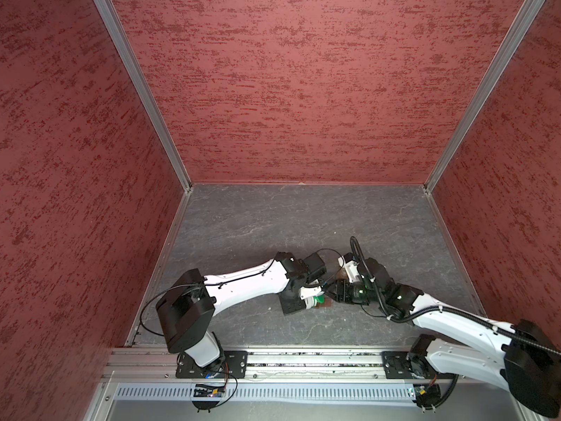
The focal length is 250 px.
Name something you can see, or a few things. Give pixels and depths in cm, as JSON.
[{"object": "white slotted cable duct", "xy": [176, 393], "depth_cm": 72.1}]
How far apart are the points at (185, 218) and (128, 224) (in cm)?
28.1
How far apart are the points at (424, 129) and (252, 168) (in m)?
0.76
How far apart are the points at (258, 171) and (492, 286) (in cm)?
102.9
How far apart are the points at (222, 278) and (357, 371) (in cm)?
54.3
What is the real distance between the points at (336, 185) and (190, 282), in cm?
91.6
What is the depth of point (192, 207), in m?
1.16
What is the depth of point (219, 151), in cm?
112.9
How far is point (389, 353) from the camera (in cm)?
77.4
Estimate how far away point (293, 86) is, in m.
0.89
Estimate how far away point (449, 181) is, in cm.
112.8
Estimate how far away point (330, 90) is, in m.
0.90
